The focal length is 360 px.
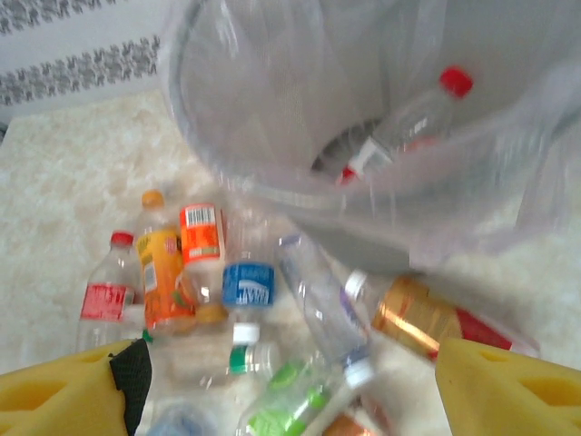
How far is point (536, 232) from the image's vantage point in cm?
18.8

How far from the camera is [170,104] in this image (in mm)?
230

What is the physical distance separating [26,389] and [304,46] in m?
0.342

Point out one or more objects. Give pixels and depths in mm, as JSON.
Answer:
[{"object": "red-capped bottle", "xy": [408, 123], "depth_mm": 379}]

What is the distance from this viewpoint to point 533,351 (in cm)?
30.7

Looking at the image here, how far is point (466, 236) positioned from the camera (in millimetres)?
184

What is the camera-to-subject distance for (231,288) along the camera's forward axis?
40.7 centimetres

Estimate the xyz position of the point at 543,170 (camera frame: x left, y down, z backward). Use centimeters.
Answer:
(-11.8, -2.4, -16.6)

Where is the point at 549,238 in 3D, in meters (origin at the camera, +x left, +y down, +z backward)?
(-0.282, 0.018, -0.385)

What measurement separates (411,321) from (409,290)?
0.031m

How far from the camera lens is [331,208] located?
6.72 inches

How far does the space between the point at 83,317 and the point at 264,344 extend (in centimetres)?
24.7

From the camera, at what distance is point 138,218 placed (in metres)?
0.567

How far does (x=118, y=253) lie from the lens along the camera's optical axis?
20.37 inches

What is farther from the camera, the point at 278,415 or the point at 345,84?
the point at 345,84

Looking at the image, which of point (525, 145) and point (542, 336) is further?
point (542, 336)

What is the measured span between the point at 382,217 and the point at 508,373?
98 mm

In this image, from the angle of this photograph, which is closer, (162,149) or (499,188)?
(499,188)
